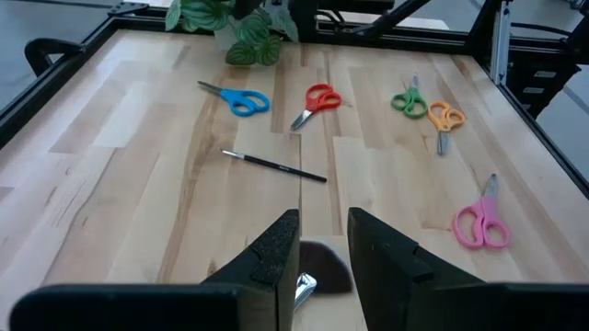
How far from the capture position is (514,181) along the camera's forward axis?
38.2 cm

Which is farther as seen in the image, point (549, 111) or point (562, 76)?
point (549, 111)

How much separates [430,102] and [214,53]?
1.266 feet

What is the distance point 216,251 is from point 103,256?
104 mm

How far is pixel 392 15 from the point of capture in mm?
567

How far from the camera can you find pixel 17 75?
1.874 meters

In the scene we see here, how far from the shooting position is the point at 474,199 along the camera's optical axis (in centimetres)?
35.5

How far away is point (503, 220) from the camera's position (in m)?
0.338

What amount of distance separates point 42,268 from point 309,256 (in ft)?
0.789

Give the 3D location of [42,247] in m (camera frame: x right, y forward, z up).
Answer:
(-0.238, 0.276, -0.075)

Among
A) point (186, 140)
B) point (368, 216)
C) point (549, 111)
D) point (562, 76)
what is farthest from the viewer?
point (549, 111)

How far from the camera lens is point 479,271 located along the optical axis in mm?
292

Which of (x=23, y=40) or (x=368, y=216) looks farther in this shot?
(x=23, y=40)

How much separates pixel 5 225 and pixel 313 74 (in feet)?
1.470

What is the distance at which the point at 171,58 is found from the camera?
1.706ft

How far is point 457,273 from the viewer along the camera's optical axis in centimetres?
6.1

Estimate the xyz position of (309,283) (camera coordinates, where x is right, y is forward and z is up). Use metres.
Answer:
(0.011, 0.268, -0.104)

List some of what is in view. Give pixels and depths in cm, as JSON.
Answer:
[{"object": "green plant", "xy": [230, 22], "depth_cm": 47.4}, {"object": "pale wood tabletop", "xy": [166, 184], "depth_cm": 33.7}]
